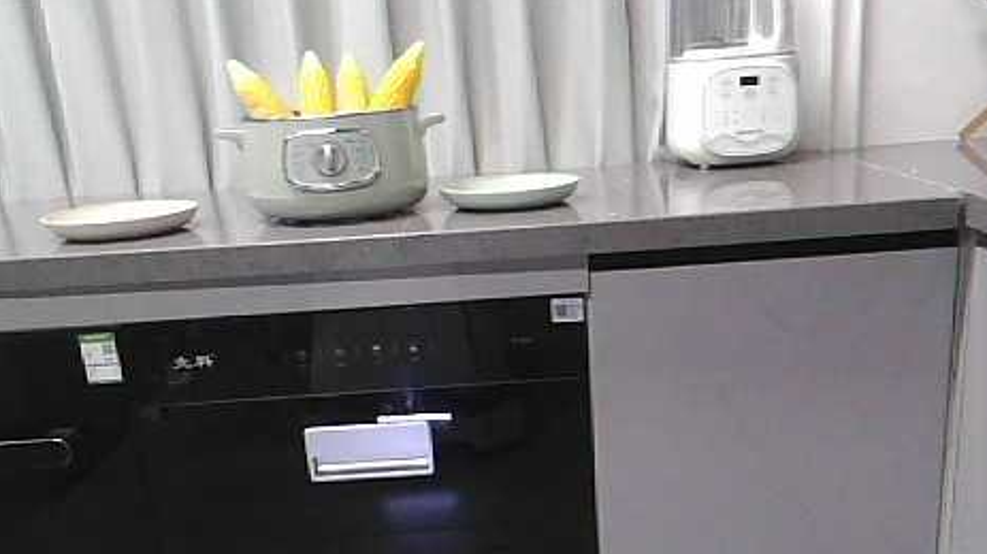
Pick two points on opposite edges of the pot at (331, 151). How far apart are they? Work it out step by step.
True size ≈ 12.6 cm
Edges: (329, 115), (337, 217)
Size in pixels = √((337 - 329)² + (217 - 115)²) = 102 px
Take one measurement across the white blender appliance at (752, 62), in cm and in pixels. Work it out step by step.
True size ≈ 20.3 cm
Edges: (668, 62), (798, 62)
Size in pixels = 798 - 668 = 130 px
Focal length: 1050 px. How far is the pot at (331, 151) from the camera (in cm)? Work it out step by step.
Distance from the camera = focal length × true size / size in pixels = 1050 × 12.6 / 102 = 129.7 cm
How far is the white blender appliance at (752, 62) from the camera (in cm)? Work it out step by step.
Distance from the camera = focal length × true size / size in pixels = 1050 × 20.3 / 130 = 164.0 cm
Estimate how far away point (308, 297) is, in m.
1.315
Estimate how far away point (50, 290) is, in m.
1.303
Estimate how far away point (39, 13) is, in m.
1.800
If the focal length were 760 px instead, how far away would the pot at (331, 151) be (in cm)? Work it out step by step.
Distance from the camera = focal length × true size / size in pixels = 760 × 12.6 / 102 = 93.9 cm
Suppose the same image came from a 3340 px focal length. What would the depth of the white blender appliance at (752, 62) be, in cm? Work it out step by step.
Distance from the camera = focal length × true size / size in pixels = 3340 × 20.3 / 130 = 521.6 cm
